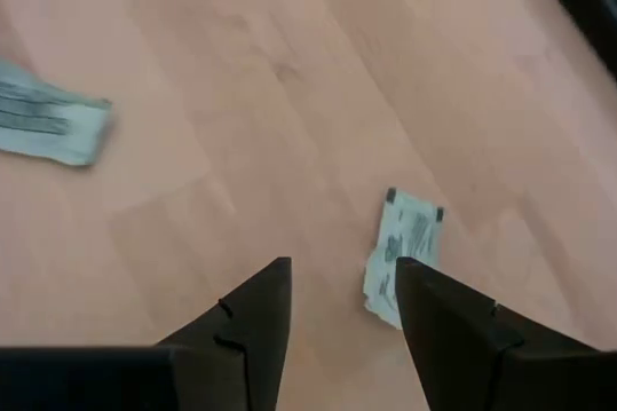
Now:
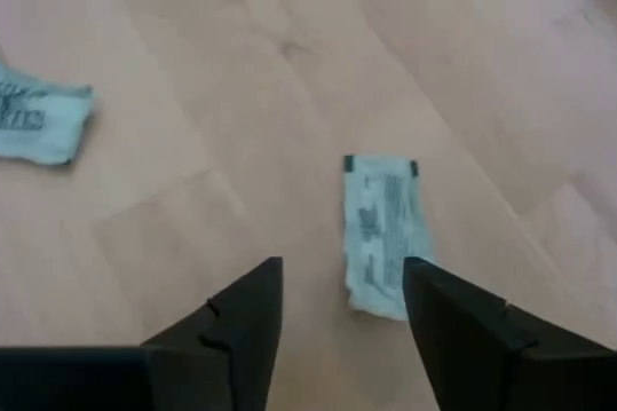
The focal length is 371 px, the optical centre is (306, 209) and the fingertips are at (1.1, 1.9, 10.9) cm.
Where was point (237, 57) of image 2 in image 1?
[237, 77]
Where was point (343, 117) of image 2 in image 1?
[328, 138]
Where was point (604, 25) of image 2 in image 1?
[562, 64]
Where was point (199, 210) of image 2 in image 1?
[200, 212]
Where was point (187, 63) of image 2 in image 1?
[192, 79]
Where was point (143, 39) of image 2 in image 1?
[155, 55]
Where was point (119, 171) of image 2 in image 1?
[132, 173]
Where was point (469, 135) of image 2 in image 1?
[434, 160]
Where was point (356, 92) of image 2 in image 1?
[340, 116]
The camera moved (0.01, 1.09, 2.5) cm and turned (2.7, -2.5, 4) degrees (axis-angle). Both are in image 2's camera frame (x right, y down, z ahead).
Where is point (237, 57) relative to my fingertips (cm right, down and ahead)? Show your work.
In image 1: (237, 77)
Lens distortion: small
Without the rotation = (237, 77) rotated by (-2.7, 2.5, -4) degrees = (246, 102)
Disparity in y = 102 - 57 = 45 px
Pixels from centre = 102 - 209 = -107 px
Depth = (focal length * move down - pixels from centre * move ahead) / disparity = (371 * 1.09 - (-107) * 2.5) / 45 = (404.39 - (-267.5)) / 45 = 671.89 / 45 = 14.9 cm
Right of the camera = (x - centre x) * depth / focal length = (237 - 306) * 14.9 / 371 = -2.8 cm
Down from the camera = (y - centre y) * depth / focal length = (57 - 209) * 14.9 / 371 = -6.1 cm
Offset = (right, down, depth) - fingertips = (-2.8, -6.1, 14.9) - (1.1, 1.9, 10.9) = (-3.9, -8.0, 4.0) cm
Is that point where the fingertips would close? no
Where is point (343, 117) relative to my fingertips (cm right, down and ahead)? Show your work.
In image 1: (328, 138)
Lens distortion: small
Without the rotation = (328, 138) rotated by (-2.7, 2.5, -4) degrees = (340, 154)
Disparity in y = 154 - 117 = 37 px
Pixels from centre = 154 - 209 = -55 px
Depth = (focal length * move down - pixels from centre * move ahead) / disparity = (371 * 1.09 - (-55) * 2.5) / 37 = (404.39 - (-137.5)) / 37 = 541.89 / 37 = 14.6 cm
Right of the camera = (x - centre x) * depth / focal length = (343 - 306) * 14.6 / 371 = 1.5 cm
Down from the camera = (y - centre y) * depth / focal length = (117 - 209) * 14.6 / 371 = -3.6 cm
Offset = (right, down, depth) - fingertips = (1.5, -3.6, 14.6) - (1.1, 1.9, 10.9) = (0.4, -5.5, 3.7) cm
Is that point where the fingertips would close? no
